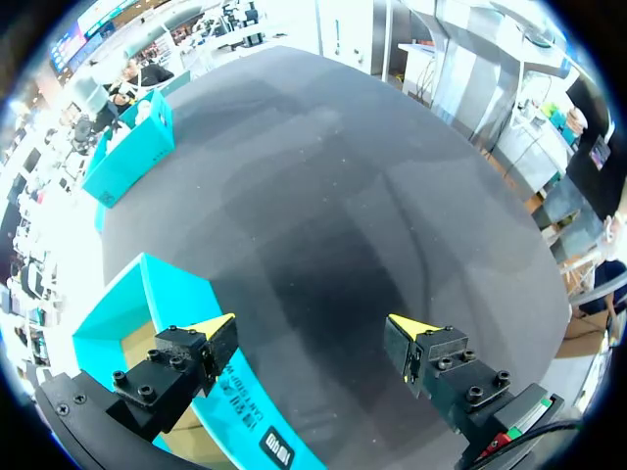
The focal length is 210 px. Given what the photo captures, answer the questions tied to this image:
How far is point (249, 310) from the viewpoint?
0.276m

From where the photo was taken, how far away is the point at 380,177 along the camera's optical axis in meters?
0.339

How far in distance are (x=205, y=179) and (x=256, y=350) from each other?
0.339 m

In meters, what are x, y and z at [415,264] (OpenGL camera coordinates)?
(0.154, -0.037, -0.278)

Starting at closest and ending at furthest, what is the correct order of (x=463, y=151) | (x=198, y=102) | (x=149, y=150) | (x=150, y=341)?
1. (x=150, y=341)
2. (x=463, y=151)
3. (x=149, y=150)
4. (x=198, y=102)

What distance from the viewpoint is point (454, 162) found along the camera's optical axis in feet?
1.126

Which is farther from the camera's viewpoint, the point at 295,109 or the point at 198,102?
the point at 198,102

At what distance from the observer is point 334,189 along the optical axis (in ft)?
1.107

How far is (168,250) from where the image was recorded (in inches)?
12.88

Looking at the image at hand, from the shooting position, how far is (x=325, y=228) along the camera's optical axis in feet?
1.025

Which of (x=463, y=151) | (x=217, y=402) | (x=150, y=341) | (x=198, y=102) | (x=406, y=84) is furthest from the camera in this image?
(x=406, y=84)

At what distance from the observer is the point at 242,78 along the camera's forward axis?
0.575 m

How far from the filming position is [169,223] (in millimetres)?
350

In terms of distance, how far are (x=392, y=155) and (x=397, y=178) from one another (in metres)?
0.060

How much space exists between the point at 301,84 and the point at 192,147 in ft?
1.193

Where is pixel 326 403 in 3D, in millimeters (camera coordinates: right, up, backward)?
(20, -224, -217)

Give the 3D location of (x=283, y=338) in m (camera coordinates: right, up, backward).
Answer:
(-0.038, -0.134, -0.259)

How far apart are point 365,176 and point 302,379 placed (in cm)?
33.5

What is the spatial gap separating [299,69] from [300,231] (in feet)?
2.116

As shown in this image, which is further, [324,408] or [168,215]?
[168,215]

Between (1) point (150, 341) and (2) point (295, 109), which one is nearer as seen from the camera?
(1) point (150, 341)

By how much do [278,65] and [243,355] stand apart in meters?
0.922

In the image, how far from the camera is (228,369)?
195mm
